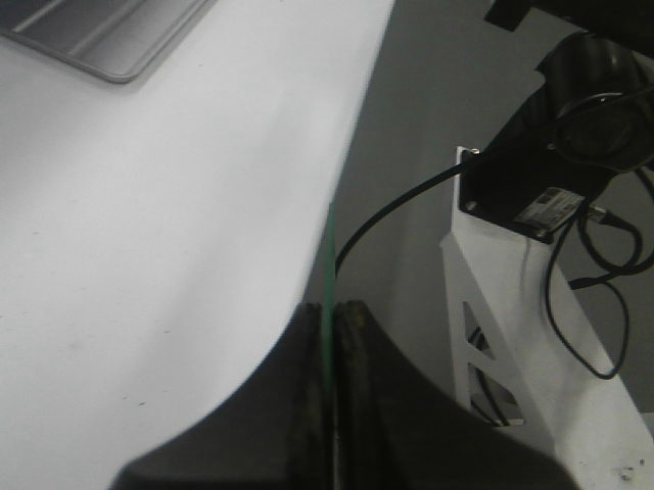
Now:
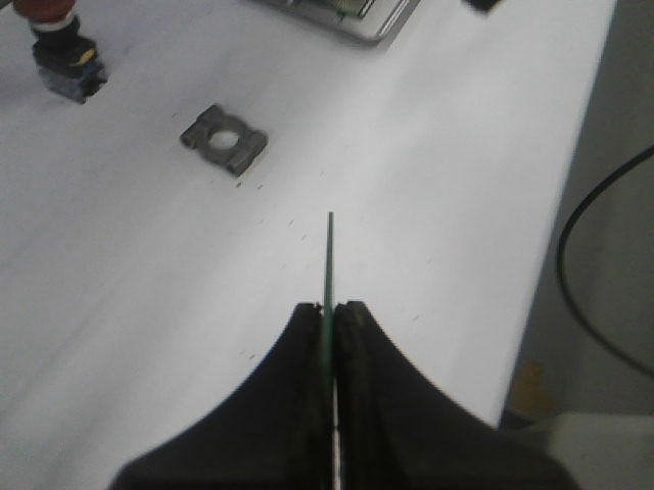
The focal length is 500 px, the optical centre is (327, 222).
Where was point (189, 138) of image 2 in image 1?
out of view
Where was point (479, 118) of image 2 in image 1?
[241, 170]
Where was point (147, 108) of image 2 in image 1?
out of view
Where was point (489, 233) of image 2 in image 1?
[244, 299]
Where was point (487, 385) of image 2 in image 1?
hidden
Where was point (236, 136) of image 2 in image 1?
out of view
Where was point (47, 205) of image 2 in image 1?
out of view
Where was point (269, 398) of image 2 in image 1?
on the gripper
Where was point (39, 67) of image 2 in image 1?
out of view
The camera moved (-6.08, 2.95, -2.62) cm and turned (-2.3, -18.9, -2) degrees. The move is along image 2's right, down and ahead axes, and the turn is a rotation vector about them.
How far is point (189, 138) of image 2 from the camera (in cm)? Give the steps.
Match in image 1: out of view, so can't triangulate
Estimated depth ~ 36.1 cm
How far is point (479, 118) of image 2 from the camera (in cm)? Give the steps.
Match in image 1: (241, 170)
Lens distortion: small
With the camera's turn undone = (241, 170) rotated by (2.3, 18.9, 2) degrees = (410, 149)
Shift in x = 410 - 479 = -69 px
Pixels from centre = 410 - 327 = 83 px
Depth = (focal length * move right - pixels from centre * move ahead) / shift = (500 * (-6.08) - 83 * (-2.62)) / (-69) = (-3040 - (-217.46)) / (-69) = -2822.54 / (-69) = 40.9 cm
